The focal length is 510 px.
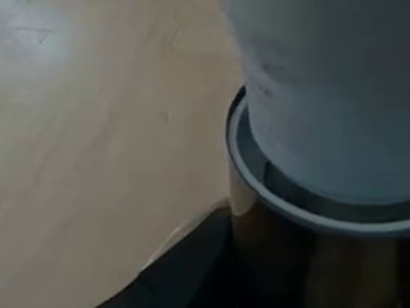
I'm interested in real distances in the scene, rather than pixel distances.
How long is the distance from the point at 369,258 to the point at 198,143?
13.3 cm

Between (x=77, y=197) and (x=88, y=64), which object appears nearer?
(x=77, y=197)

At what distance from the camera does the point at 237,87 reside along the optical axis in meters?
0.219

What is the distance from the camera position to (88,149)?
195 millimetres

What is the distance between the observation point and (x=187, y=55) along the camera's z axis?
240 mm

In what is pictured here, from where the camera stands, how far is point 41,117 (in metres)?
0.212

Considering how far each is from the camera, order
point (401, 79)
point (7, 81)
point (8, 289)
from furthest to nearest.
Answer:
point (7, 81), point (8, 289), point (401, 79)

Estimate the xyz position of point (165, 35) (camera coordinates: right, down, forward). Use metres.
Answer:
(-0.018, -0.058, 0.254)

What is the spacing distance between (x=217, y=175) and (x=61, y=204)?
0.052 meters

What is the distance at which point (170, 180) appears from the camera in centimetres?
18.1

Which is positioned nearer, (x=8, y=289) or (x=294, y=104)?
(x=294, y=104)

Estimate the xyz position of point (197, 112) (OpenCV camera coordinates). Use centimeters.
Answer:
(-0.2, -1.7, 20.8)

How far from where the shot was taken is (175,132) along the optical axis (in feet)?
0.656

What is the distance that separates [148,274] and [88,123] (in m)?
0.138

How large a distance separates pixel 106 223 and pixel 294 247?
0.109m

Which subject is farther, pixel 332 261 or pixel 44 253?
pixel 44 253

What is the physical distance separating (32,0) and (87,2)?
1.14 inches

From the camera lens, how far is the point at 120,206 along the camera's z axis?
0.174 metres

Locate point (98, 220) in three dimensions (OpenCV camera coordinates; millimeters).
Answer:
(-33, 21, 170)

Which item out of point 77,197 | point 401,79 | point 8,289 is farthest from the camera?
point 77,197

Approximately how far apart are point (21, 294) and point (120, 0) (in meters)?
0.178

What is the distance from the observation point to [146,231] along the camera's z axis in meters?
0.165

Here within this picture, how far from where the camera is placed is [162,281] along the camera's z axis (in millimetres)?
75
